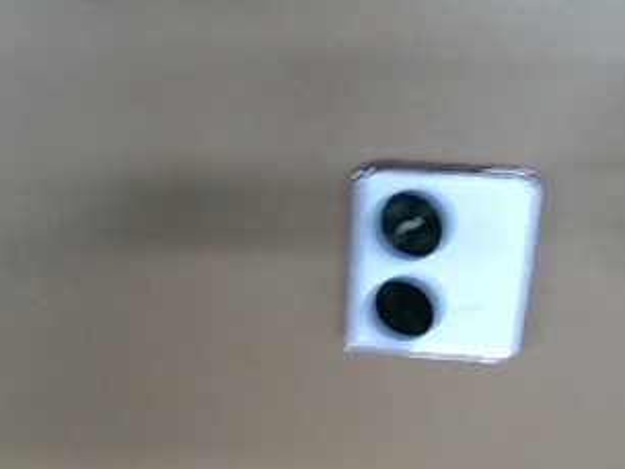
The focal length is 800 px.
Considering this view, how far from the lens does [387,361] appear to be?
1.273 feet

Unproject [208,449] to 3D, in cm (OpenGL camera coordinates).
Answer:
(-5.4, -11.2, -41.7)

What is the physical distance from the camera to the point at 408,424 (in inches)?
15.73

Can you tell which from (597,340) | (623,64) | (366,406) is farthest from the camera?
(366,406)

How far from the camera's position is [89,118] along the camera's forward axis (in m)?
0.36

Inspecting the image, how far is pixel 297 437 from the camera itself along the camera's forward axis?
0.41 meters

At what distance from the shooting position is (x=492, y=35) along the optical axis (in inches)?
12.86

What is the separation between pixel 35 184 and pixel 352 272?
15.5 cm

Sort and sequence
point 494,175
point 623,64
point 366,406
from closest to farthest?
point 623,64 → point 494,175 → point 366,406

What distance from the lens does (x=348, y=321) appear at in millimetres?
382

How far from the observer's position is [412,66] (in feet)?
1.10

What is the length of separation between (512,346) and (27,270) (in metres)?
0.24

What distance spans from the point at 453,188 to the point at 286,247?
0.08 m

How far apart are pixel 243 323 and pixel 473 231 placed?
119 mm

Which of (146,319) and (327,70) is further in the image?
(146,319)

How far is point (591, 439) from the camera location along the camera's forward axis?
39.2 centimetres

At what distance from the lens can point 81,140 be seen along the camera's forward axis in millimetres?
362

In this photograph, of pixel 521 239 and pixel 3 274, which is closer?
pixel 521 239

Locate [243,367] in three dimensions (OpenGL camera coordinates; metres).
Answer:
(-0.034, -0.066, -0.397)

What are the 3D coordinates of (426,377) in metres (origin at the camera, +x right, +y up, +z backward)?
(0.055, -0.069, -0.389)

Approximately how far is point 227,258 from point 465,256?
0.11 m

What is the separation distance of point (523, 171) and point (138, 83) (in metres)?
0.17

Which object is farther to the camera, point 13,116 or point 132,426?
point 132,426
